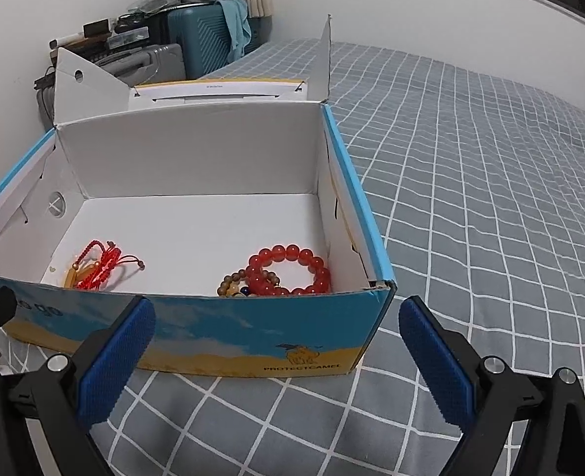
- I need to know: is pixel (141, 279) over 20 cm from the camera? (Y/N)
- Y
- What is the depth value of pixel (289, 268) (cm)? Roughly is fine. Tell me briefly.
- Pixel (289, 268) lies at roughly 29 cm from the camera.
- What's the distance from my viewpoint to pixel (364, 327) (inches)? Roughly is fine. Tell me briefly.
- Measured from the camera, pixel (364, 327) is 6 in away.
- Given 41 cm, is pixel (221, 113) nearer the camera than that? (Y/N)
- Y
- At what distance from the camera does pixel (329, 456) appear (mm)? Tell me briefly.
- The estimated depth of pixel (329, 456) from the camera is 166 mm.
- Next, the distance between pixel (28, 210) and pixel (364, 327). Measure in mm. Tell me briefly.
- The straight-line distance between pixel (28, 210) and pixel (364, 327) is 347 mm.
